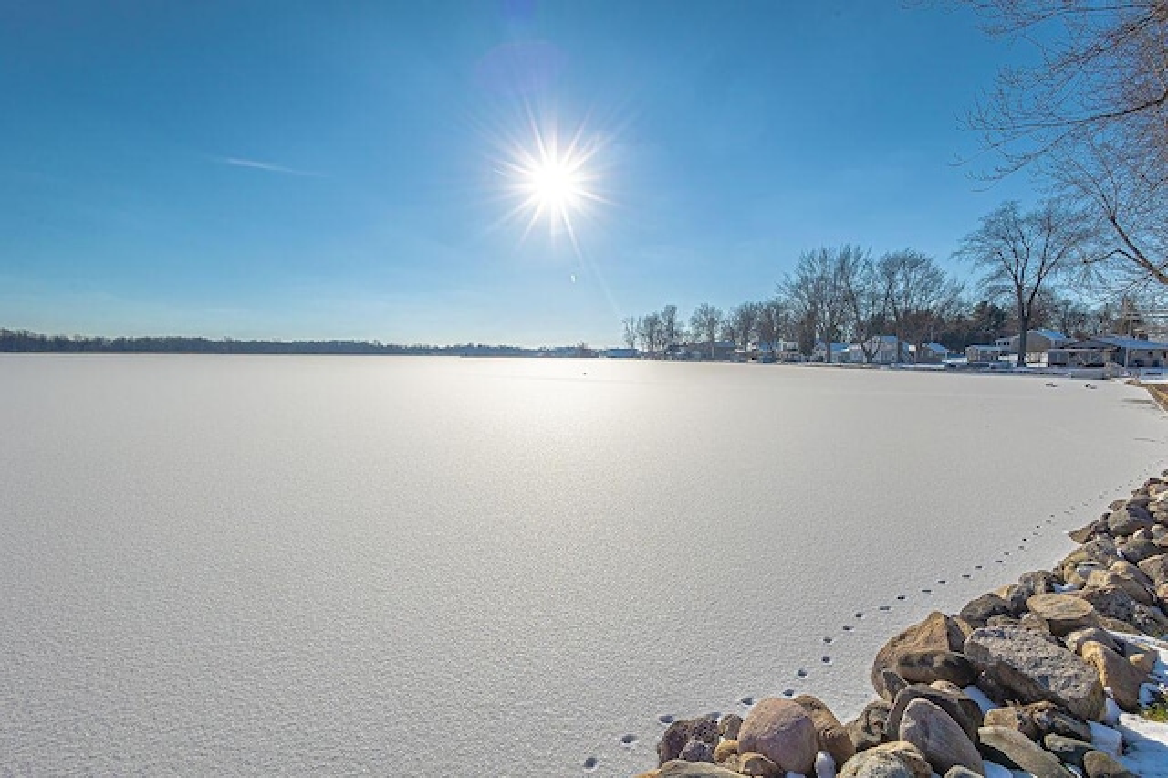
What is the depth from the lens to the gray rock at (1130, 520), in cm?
400.8
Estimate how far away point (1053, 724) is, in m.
1.762
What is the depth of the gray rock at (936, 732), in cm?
162.0
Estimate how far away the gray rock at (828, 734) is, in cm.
175.6
